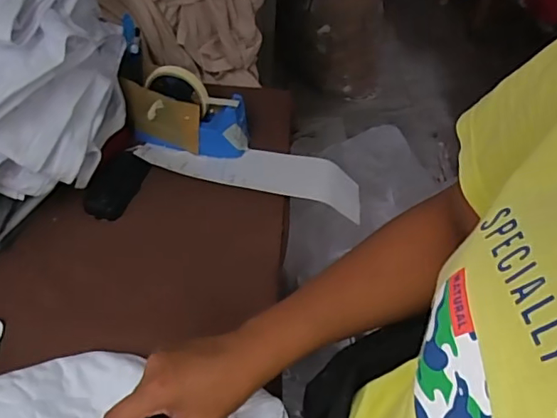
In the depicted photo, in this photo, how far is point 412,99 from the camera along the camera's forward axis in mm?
2223

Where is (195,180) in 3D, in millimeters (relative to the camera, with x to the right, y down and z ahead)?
(-111, -38, 664)

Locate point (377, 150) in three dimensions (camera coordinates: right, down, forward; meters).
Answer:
(0.203, -0.121, 1.088)

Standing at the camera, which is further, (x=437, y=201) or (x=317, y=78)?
(x=317, y=78)

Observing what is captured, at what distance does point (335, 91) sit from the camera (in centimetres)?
213.2

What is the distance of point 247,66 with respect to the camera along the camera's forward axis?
93.9 cm

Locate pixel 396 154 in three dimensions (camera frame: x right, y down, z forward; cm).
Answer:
(24.5, -11.5, 110.1)

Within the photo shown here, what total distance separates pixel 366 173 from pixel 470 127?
0.679 m

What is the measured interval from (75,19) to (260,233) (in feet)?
1.082

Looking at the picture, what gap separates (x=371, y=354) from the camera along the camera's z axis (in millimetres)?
412

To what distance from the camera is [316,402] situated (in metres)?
0.414

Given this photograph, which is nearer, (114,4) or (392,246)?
(392,246)

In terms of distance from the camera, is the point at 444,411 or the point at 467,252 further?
the point at 467,252

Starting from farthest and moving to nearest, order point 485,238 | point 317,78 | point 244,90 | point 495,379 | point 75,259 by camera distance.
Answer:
point 317,78, point 244,90, point 75,259, point 485,238, point 495,379

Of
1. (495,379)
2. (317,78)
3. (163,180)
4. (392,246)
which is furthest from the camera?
(317,78)

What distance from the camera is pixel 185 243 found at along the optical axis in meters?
0.627

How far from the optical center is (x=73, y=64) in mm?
531

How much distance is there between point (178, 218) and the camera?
2.086 ft

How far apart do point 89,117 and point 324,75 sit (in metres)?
1.601

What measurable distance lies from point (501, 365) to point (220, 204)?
1.553 feet

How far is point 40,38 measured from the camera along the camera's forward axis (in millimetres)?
501

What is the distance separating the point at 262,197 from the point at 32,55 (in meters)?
0.316

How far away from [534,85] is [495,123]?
1.32 inches
